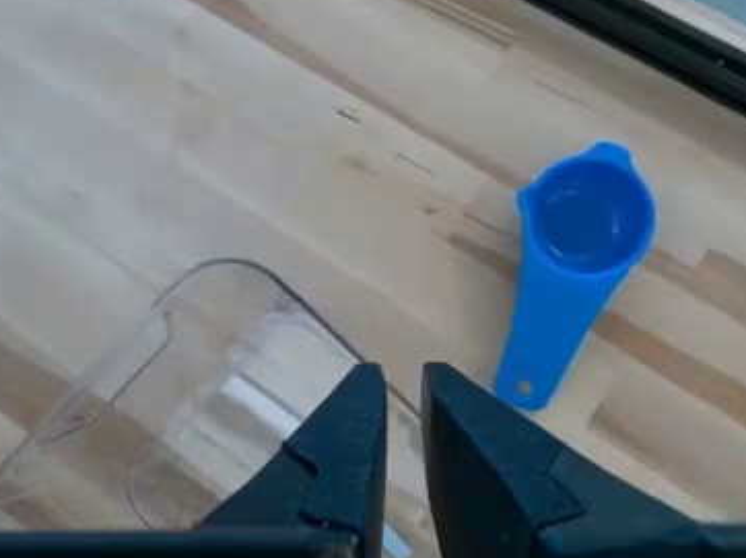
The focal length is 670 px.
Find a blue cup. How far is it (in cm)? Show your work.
Location: (586, 204)
Opposite edges: (567, 368), (594, 145)
Size in the image = √((594 − 567)² + (368 − 145)²) = 225 px
True size ≈ 11.0 cm
Distance from the camera = focal length × true size / size in the image = 670 × 11.0 / 225 = 32.8 cm
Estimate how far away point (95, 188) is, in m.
0.400
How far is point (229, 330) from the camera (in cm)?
37.8
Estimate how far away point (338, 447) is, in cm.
7.4
